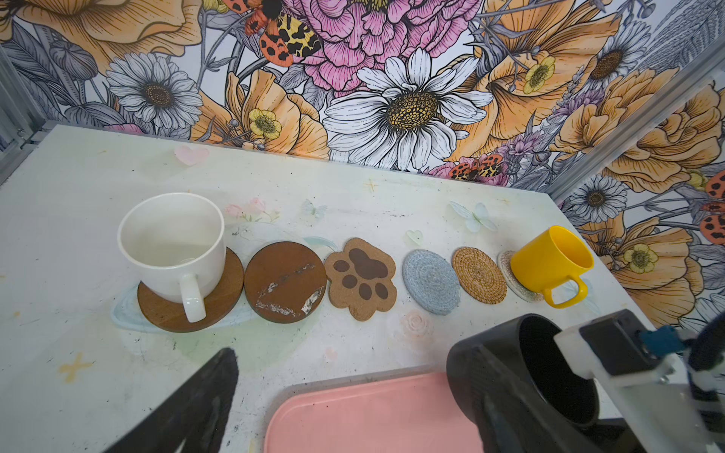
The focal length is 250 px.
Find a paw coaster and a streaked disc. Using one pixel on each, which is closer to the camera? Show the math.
Paw coaster: pixel (361, 278), depth ≈ 38.7 cm
Streaked disc: pixel (285, 281), depth ≈ 34.1 cm
Depths: 34.1 < 38.7
Answer: streaked disc
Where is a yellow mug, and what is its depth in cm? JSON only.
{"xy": [549, 259], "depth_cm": 42.2}
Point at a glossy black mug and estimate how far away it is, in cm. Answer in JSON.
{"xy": [501, 340], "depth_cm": 23.1}
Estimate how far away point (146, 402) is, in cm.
24.1
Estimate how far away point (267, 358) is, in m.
0.292
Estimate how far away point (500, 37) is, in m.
0.437
